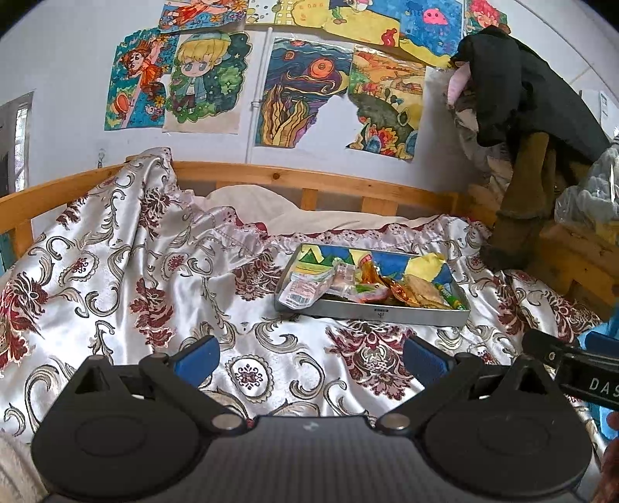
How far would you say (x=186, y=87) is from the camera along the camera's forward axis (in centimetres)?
71.0

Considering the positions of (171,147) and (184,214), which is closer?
(184,214)

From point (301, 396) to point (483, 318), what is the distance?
16.10 inches

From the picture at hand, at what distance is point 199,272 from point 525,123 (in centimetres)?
76.9

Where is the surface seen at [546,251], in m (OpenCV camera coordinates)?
(0.577, -0.042, 0.530)

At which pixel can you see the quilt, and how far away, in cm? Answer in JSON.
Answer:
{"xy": [135, 279], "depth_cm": 38.6}

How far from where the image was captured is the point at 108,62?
2.012 feet

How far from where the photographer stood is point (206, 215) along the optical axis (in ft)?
2.106

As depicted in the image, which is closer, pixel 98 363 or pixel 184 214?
pixel 98 363

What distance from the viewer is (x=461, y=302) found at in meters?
0.490

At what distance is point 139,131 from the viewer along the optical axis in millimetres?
742

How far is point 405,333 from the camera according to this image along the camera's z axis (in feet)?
1.438

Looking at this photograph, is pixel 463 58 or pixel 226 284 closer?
pixel 226 284

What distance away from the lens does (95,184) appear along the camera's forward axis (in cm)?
52.0

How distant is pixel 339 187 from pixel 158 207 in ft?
1.699

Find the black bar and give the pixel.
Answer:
[580, 377]

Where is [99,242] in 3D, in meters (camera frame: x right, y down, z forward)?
(-0.350, -0.043, 0.376)

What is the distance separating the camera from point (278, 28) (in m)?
0.663

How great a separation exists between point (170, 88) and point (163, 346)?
2.691 feet
